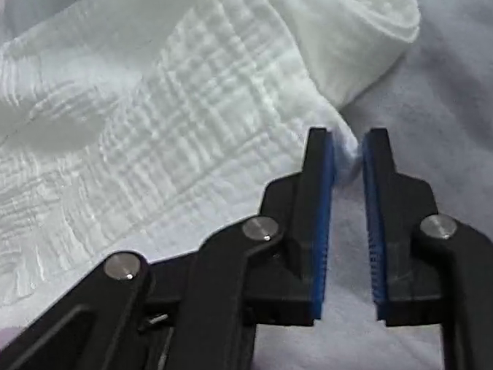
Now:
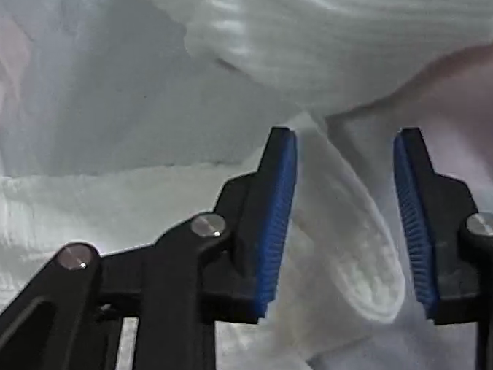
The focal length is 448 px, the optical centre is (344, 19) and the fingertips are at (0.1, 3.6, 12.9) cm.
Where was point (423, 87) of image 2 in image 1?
out of view
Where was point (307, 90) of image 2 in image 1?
out of view
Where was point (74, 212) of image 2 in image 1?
[79, 42]
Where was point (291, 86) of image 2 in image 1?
out of view
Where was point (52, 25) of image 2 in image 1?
out of view
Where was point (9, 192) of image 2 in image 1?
[16, 51]
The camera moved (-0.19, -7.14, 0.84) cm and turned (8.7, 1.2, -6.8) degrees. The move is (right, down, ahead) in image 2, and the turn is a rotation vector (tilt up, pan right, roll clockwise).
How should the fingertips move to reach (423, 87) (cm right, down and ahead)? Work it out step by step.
Same point in image 1: out of view, so can't triangulate
Estimated depth ≈ 16.0 cm
Right of the camera = (x - centre x) × depth / focal length = (423 - 344) × 16.0 / 448 = 2.8 cm
Down from the camera = (y - centre y) × depth / focal length = (87 - 19) × 16.0 / 448 = 2.4 cm
Offset = (right, down, depth) - fingertips = (2.8, 2.4, 16.0) - (0.1, 3.6, 12.9) = (2.7, -1.2, 3.1) cm
Would closing now pinch that exact spot? no
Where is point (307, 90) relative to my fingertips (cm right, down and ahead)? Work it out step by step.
Same point in image 1: out of view, so can't triangulate
Estimated depth ≈ 13.8 cm
Right of the camera = (x - centre x) × depth / focal length = (307 - 344) × 13.8 / 448 = -1.1 cm
Down from the camera = (y - centre y) × depth / focal length = (90 - 19) × 13.8 / 448 = 2.2 cm
Offset = (right, down, depth) - fingertips = (-1.1, 2.2, 13.8) - (0.1, 3.6, 12.9) = (-1.2, -1.4, 0.9) cm
Would closing now pinch that exact spot? maybe
